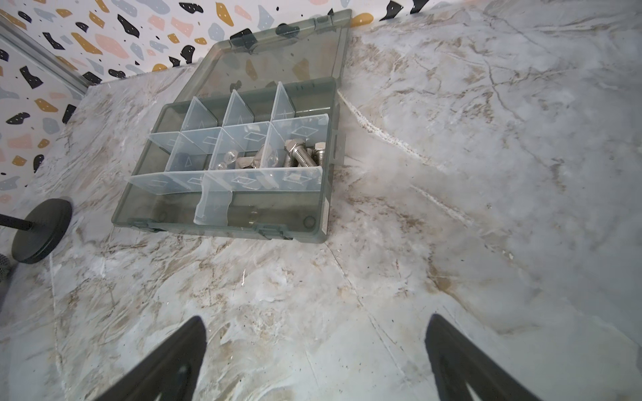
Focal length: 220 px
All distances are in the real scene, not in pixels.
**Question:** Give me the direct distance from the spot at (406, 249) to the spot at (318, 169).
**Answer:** about 12 cm

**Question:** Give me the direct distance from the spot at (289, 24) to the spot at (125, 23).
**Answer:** about 36 cm

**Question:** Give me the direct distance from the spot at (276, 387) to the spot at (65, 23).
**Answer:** about 78 cm

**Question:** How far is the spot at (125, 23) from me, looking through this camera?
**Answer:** about 47 cm

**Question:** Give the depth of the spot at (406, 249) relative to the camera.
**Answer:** about 23 cm

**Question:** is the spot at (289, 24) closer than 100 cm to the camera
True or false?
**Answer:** true

